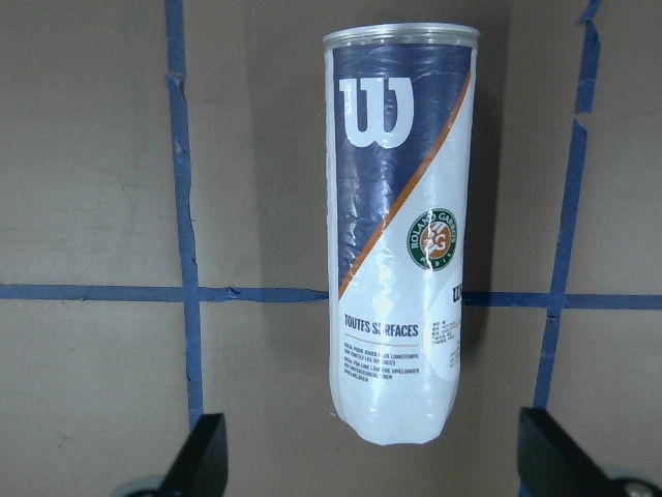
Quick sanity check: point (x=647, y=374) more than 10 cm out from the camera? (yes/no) Yes.
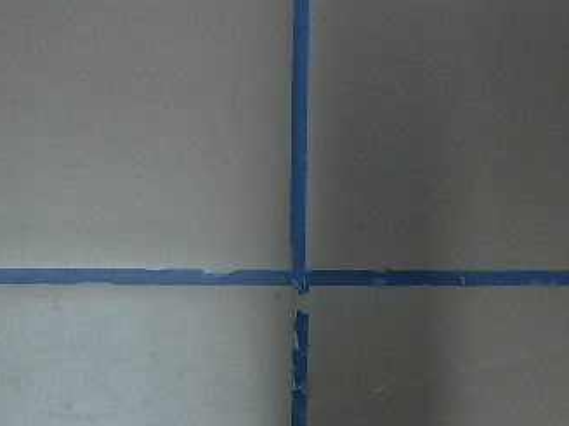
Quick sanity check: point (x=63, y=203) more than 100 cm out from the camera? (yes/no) No.
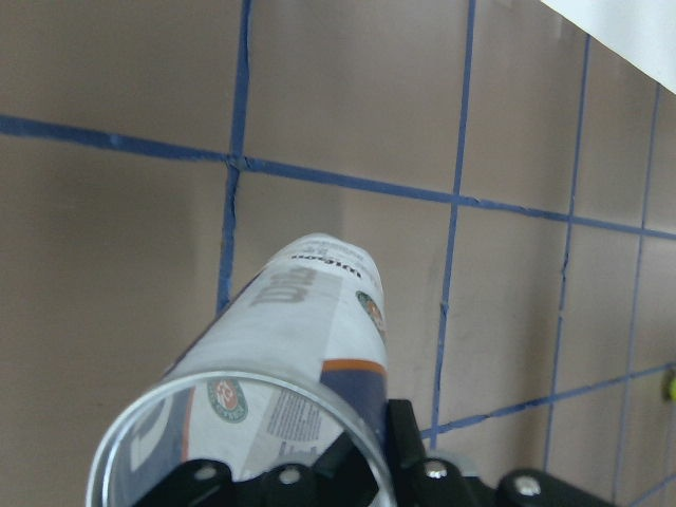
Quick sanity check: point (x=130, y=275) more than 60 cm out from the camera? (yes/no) No.
